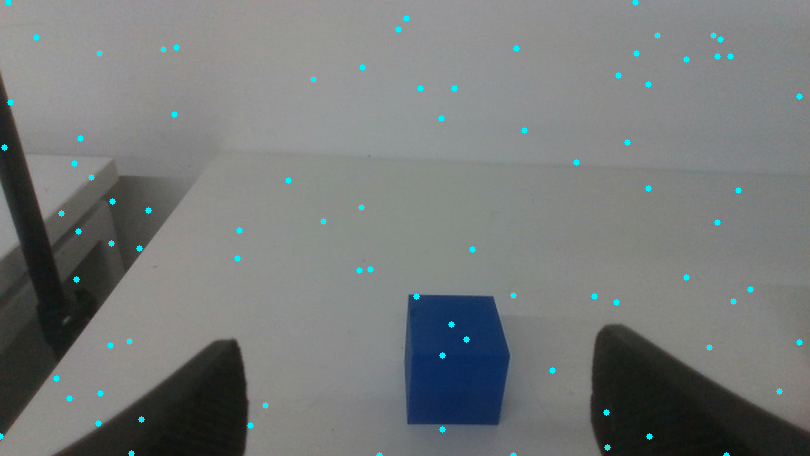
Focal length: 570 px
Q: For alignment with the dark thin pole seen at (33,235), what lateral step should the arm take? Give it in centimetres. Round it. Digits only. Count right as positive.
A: -28
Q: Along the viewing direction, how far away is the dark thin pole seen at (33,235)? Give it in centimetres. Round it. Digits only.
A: 43
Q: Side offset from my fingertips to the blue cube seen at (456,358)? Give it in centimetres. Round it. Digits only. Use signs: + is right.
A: +2
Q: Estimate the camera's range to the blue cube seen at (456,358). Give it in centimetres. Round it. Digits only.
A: 29
